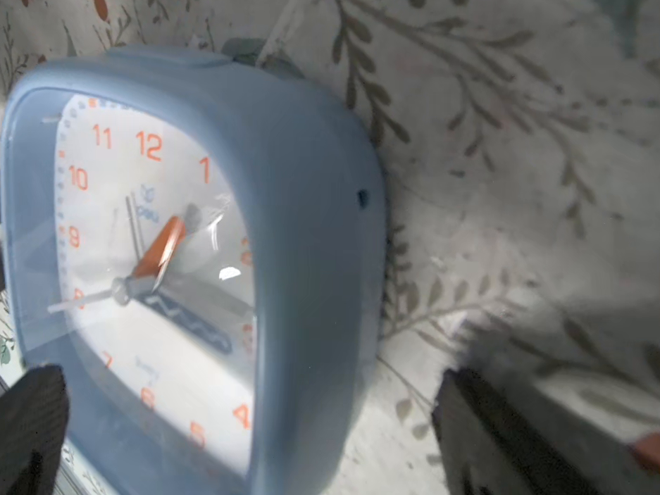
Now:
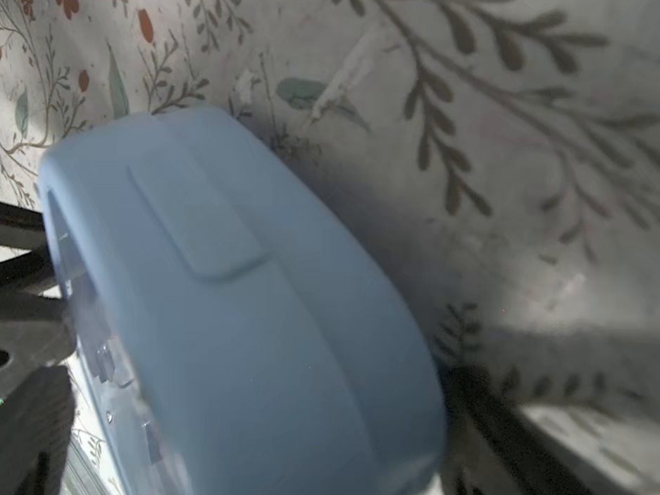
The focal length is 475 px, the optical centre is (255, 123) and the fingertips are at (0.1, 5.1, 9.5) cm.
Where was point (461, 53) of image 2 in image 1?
out of view
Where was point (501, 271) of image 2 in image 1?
[421, 191]
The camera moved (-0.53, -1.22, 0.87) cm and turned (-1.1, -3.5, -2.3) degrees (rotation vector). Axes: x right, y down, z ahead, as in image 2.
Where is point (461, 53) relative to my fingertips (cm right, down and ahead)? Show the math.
Match in image 1: out of view, so can't triangulate
Estimated depth ≈ 8.0 cm
Right of the camera = (x - centre x) * depth / focal length = (461 - 255) * 8.0 / 475 = 3.5 cm
Down from the camera = (y - centre y) * depth / focal length = (53 - 123) * 8.0 / 475 = -1.2 cm
Offset = (right, down, depth) - fingertips = (3.5, -1.2, 8.0) - (0.1, 5.1, 9.5) = (3.4, -6.3, -1.5) cm
Would closing now pinch that exact spot? no
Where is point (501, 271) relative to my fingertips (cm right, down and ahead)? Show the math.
Match in image 1: (421, 191)
Lens distortion: small
Without the rotation = (421, 191) rotated by (1.1, 3.5, 2.3) degrees = (451, 191)
Disparity in y = 191 - 271 = -80 px
Pixels from centre = 191 - 123 = 68 px
Depth = (focal length * move down - pixels from centre * move ahead) / disparity = (475 * (-1.22) - 68 * 0.87) / (-80) = (-579.5 - 59.16) / (-80) = -638.66 / (-80) = 8.0 cm
Right of the camera ≈ 4.2 cm
Down from the camera ≈ 2.3 cm
Offset = (right, down, depth) - fingertips = (4.2, 2.3, 8.0) - (0.1, 5.1, 9.5) = (4.1, -2.8, -1.5) cm
Would closing now pinch that exact spot? no
